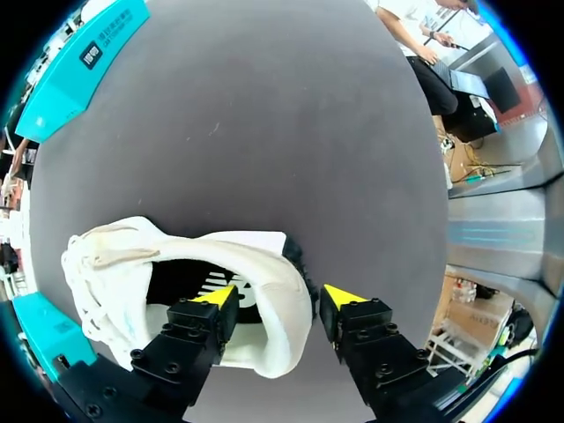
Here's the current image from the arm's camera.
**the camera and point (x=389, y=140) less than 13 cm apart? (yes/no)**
no

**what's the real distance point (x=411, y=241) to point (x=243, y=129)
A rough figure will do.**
approximately 0.25 m

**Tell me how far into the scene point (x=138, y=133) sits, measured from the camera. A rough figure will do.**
approximately 0.17 m

